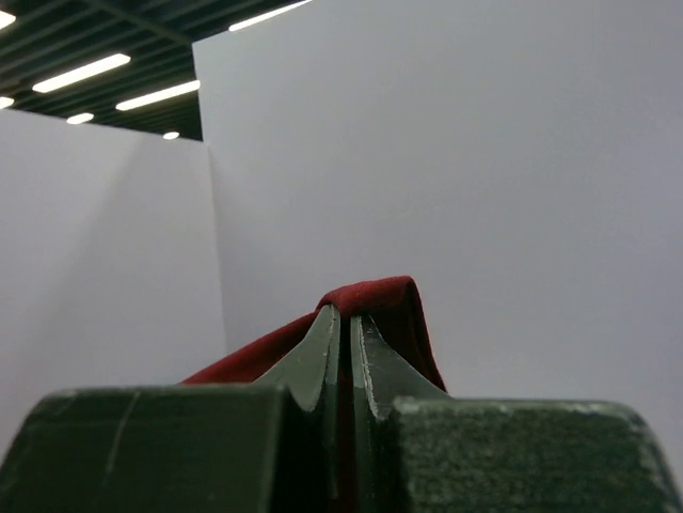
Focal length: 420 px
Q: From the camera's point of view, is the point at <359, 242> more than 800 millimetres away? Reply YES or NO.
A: YES
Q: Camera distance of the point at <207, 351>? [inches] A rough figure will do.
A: 46 inches
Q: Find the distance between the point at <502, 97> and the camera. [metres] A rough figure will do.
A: 0.81 metres
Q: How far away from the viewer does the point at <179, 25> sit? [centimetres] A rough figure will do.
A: 229 centimetres
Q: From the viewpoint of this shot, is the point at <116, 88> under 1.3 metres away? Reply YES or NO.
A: NO
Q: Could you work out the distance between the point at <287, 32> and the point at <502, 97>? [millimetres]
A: 547 millimetres
